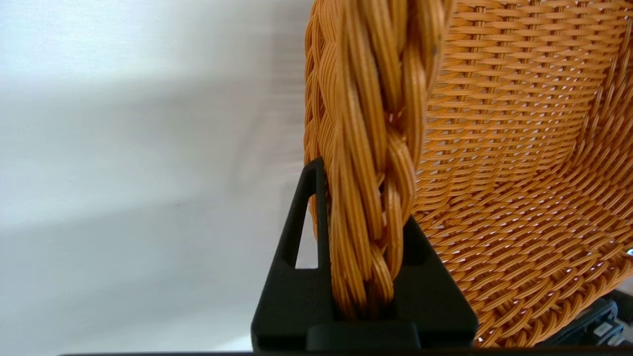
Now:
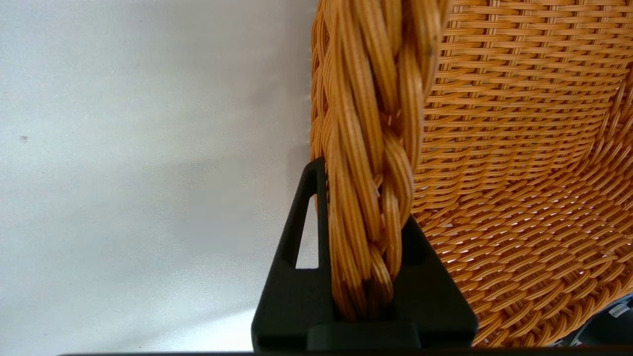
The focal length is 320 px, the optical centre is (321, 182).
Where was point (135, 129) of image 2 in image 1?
[232, 198]
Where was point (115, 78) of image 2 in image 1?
[225, 164]
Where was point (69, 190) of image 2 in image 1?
[184, 246]
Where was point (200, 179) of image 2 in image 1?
[270, 232]
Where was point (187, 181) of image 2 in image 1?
[262, 234]
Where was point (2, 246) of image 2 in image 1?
[133, 294]
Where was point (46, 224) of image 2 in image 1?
[164, 274]
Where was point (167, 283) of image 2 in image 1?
[239, 323]
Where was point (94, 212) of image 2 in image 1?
[197, 263]
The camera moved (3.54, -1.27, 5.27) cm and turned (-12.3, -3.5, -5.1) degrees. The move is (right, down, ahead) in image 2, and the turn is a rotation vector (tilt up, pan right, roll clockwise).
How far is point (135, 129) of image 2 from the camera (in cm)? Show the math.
Same point in image 1: (232, 198)
Lens distortion: small
With the camera's turn undone = (232, 198) rotated by (12.3, 3.5, 5.1) degrees = (254, 122)
Shift in x = 254 − 135 = 119 px
Pixels from centre = 254 − 321 = -67 px
Depth = (focal length × move right − pixels from centre × move ahead) / shift = (320 × 3.54 − (-67) × 5.27) / 119 = (1132.8 − (-353.09)) / 119 = 1485.89 / 119 = 12.5 cm
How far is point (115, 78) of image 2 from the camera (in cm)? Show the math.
Same point in image 1: (225, 164)
Lens distortion: small
With the camera's turn undone = (225, 164) rotated by (12.3, 3.5, 5.1) degrees = (248, 86)
Shift in x = 248 − 115 = 133 px
Pixels from centre = 248 − 321 = -73 px
Depth = (focal length × move right − pixels from centre × move ahead) / shift = (320 × 3.54 − (-73) × 5.27) / 133 = (1132.8 − (-384.71)) / 133 = 1517.51 / 133 = 11.4 cm
